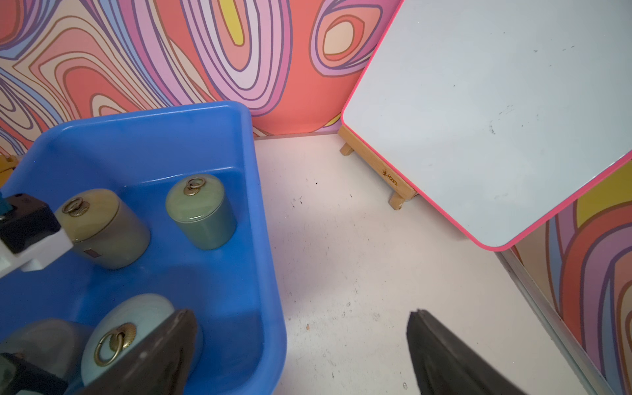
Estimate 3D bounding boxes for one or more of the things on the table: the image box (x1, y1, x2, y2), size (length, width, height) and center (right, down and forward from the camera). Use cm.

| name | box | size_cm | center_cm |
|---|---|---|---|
| wooden stand | [338, 125, 418, 210] | [19.5, 2.5, 5.8] | [10.7, -5.4, 44.0] |

